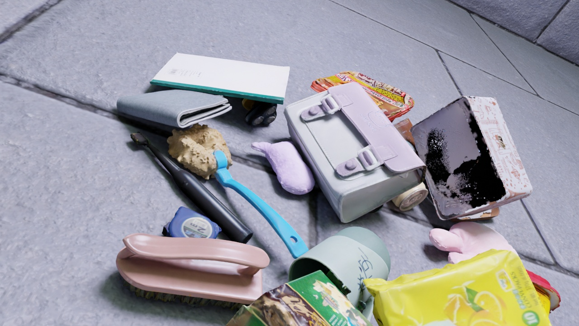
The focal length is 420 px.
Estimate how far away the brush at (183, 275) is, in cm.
41.7
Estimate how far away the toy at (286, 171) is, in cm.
62.6
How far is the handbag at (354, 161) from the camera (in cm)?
64.0
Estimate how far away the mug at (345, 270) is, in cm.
48.5
